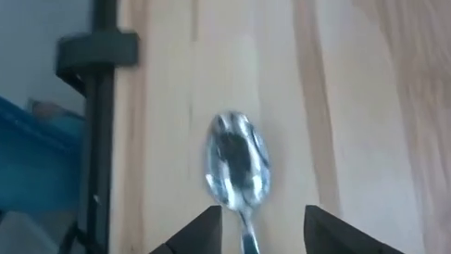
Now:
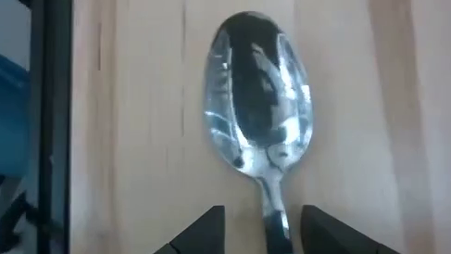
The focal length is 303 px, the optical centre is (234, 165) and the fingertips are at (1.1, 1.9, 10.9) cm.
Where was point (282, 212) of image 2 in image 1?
[252, 235]
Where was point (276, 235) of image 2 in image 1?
[250, 247]
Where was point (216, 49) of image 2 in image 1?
[212, 132]
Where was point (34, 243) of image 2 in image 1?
out of view
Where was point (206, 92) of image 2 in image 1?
[204, 157]
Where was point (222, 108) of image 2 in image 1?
[216, 168]
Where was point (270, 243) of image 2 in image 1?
[246, 251]
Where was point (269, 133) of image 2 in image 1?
[244, 183]
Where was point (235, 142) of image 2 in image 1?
[223, 188]
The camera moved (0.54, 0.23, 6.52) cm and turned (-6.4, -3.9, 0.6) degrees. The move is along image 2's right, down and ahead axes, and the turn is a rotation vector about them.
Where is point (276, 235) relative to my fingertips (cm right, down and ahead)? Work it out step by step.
In image 1: (250, 247)
Lens distortion: small
With the camera's turn undone = (250, 247) rotated by (6.4, 3.9, -0.6) degrees = (271, 212)
Parallax in y = 212 - 235 = -23 px
Pixels from centre = 212 - 165 = 47 px
Depth = (focal length * move down - pixels from centre * move ahead) / parallax = (303 * 0.23 - 47 * 6.52) / (-23) = (69.69 - 306.44) / (-23) = -236.75 / (-23) = 10.3 cm
Right of the camera = (x - centre x) * depth / focal length = (276 - 234) * 10.3 / 303 = 1.4 cm
Down from the camera = (y - centre y) * depth / focal length = (235 - 165) * 10.3 / 303 = 2.4 cm
From the fingertips = (right, down, depth) - fingertips = (1.4, 2.4, 10.3) - (1.1, 1.9, 10.9) = (0.3, 0.5, -0.6) cm
Between the fingers? yes
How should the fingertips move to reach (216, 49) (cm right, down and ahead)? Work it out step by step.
In image 1: (212, 132)
Lens distortion: small
With the camera's turn undone = (212, 132) rotated by (6.4, 3.9, -0.6) degrees = (232, 97)
Parallax in y = 97 - 49 = 48 px
Pixels from centre = 97 - 165 = -68 px
Depth = (focal length * move down - pixels from centre * move ahead) / parallax = (303 * 0.23 - (-68) * 6.52) / 48 = (69.69 - (-443.36)) / 48 = 513.05 / 48 = 10.7 cm
Right of the camera = (x - centre x) * depth / focal length = (216 - 234) * 10.7 / 303 = -0.6 cm
Down from the camera = (y - centre y) * depth / focal length = (49 - 165) * 10.7 / 303 = -4.1 cm
From the fingertips = (right, down, depth) - fingertips = (-0.6, -4.1, 10.7) - (1.1, 1.9, 10.9) = (-1.7, -6.0, -0.2) cm
Between the fingers? no
